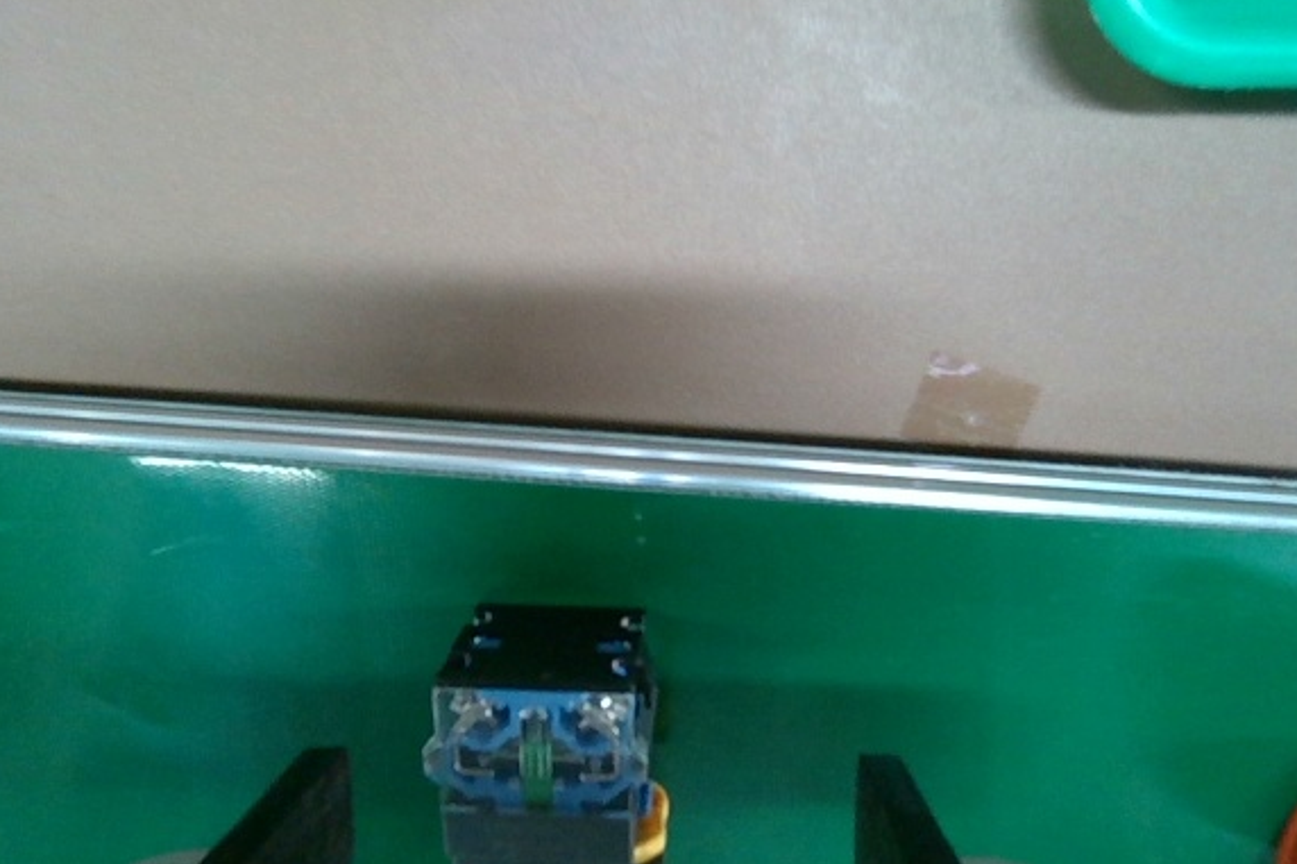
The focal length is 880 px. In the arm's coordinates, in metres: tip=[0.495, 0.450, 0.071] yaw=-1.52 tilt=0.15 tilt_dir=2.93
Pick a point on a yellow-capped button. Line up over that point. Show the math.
Yellow-capped button: pixel (540, 783)
Going straight down, the gripper lands at: (612, 778)
Error right in the picture ≈ -0.012 m
Error up in the picture ≈ 0.006 m
Picture right, in the arm's axes = (cos(yaw), sin(yaw)) = (cos(-1.52), sin(-1.52)) = (0.051, -0.999)
Picture up, in the arm's axes = (-sin(yaw), cos(yaw)) = (0.999, 0.051)
Move = error right × picture right + error up × picture up = -0.012 × (0.051, -0.999) + 0.006 × (0.999, 0.051) = (0.005, 0.012) m
Target = tip + move = (0.495, 0.450) + (0.005, 0.012) = (0.500, 0.462) m
Length of the move = √(0.005² + 0.012²) = 0.013 m
Lined up before moving (within 0.02 m)? 0.013 < 0.02, so yes
